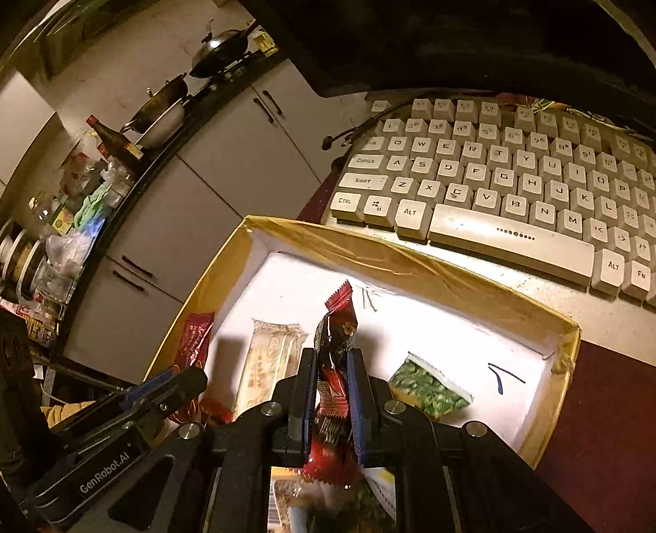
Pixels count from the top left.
* **farther of pixel 311,379 and the pale cracker pack seen at 270,363:** pale cracker pack seen at 270,363
* **farther of pixel 364,308 and pixel 495,374:** pixel 364,308
* **farther of pixel 123,249 and the green packet seen at 427,389:** pixel 123,249
* **farther of pixel 361,98 and the white keyboard seen at 511,183:** pixel 361,98
* **farther of pixel 450,250 and pixel 311,361:** pixel 450,250
* **real distance pixel 123,249 to the pale cracker pack seen at 270,363 (centimeters):** 77.8
